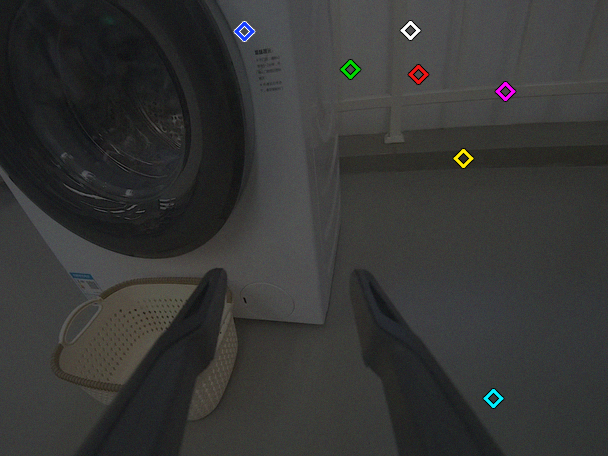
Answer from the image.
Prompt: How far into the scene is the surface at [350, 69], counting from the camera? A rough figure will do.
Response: 1.01 metres

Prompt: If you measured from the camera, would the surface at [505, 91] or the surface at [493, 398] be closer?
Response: The surface at [493, 398]

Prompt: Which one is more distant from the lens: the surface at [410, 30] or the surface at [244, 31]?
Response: The surface at [410, 30]

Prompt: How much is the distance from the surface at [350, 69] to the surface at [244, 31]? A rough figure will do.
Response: 0.77 metres

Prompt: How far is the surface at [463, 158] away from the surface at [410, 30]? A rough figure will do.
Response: 0.43 metres

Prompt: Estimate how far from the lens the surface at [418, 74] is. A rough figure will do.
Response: 1.02 metres

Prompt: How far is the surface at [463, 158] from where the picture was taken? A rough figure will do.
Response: 1.06 metres

